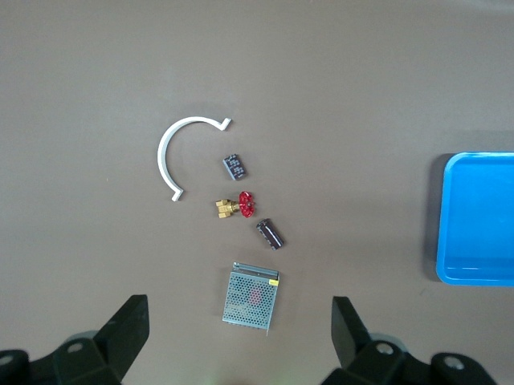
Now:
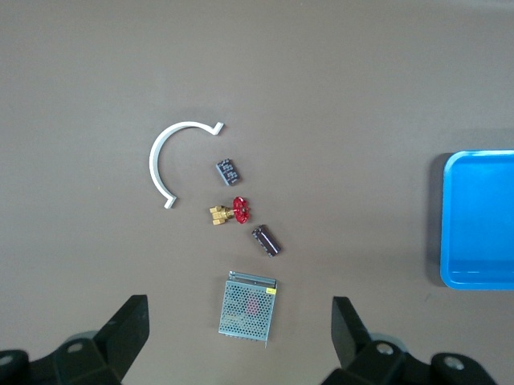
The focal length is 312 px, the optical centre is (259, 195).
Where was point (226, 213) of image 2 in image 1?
[232, 207]
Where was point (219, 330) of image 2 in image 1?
[223, 318]
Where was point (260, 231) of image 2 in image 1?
[264, 225]
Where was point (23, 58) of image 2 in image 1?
[33, 49]
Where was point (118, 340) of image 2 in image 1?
on the gripper
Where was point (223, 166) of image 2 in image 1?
[230, 161]
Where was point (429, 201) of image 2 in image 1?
[428, 200]
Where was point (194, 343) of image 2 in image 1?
[198, 330]
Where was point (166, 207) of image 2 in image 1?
[173, 200]
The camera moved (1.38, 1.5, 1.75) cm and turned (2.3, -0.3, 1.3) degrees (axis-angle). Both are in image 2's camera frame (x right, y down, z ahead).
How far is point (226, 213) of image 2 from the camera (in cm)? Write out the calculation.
Same point in image 1: (232, 207)
Lens distortion: small
With the camera's turn undone = (232, 207) rotated by (-2.3, 0.3, -1.3) degrees = (234, 220)
Shift in x = 234 - 226 = 8 px, too small to triangulate
Depth ≈ 60.9 cm
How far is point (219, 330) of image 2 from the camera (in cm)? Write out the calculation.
Same point in image 1: (223, 318)
Lens distortion: small
With the camera's turn undone = (223, 318) rotated by (-2.3, 0.3, -1.3) degrees = (227, 333)
Shift in x = 227 - 219 = 8 px, too small to triangulate
Depth ≈ 62.4 cm
